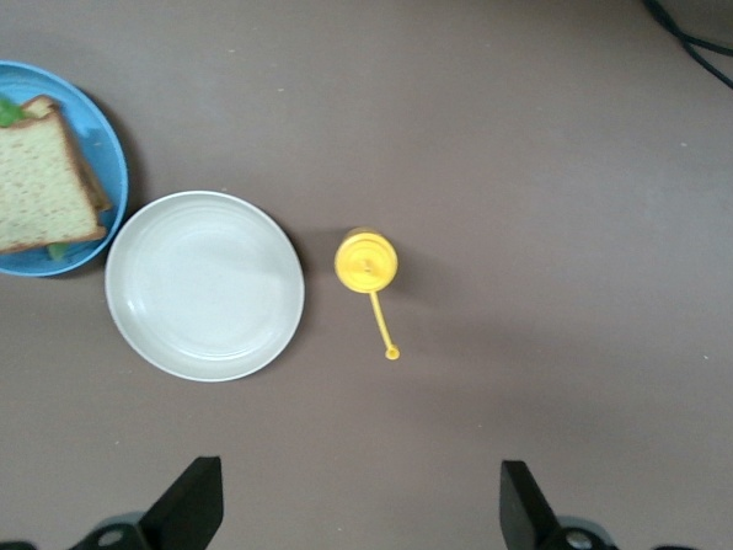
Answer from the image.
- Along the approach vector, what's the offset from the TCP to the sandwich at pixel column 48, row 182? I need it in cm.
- 29.1cm from the fingertips.
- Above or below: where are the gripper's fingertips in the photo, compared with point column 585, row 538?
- In the photo, the gripper's fingertips are above point column 585, row 538.
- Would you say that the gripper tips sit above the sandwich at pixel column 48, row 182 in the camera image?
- No.
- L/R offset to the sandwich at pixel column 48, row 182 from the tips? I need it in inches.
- It's 12.1in to the left.
